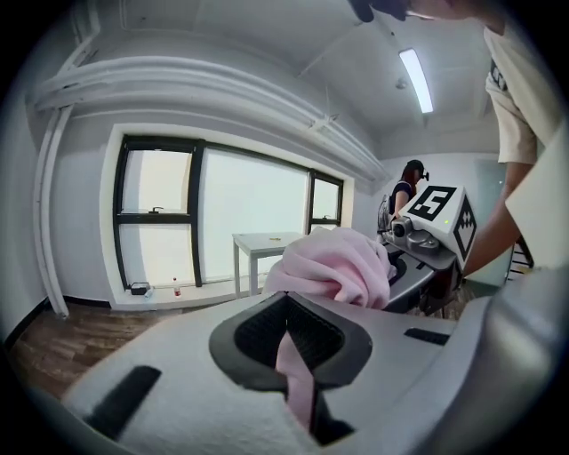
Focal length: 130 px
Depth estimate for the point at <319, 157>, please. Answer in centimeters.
It's 186.7 cm away.
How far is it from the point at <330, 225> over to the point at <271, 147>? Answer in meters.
That's roughly 1.820 m.
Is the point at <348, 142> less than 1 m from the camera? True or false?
false
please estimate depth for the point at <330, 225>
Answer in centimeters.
Roughly 263.4 cm.
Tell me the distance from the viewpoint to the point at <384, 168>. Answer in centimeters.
Roughly 214.9 cm from the viewpoint.
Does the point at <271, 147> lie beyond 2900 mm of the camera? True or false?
false
